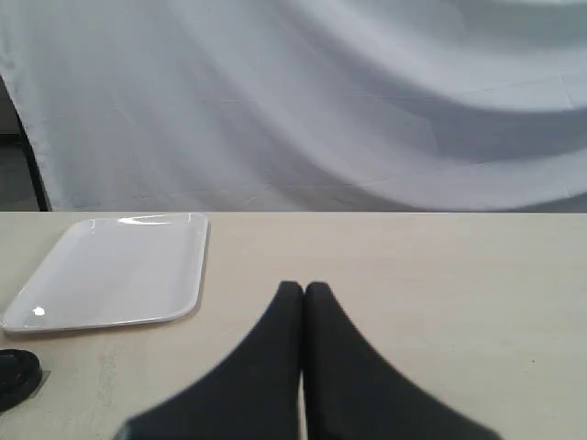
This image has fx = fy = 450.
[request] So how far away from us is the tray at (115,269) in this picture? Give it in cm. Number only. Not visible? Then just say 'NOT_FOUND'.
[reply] 57.3
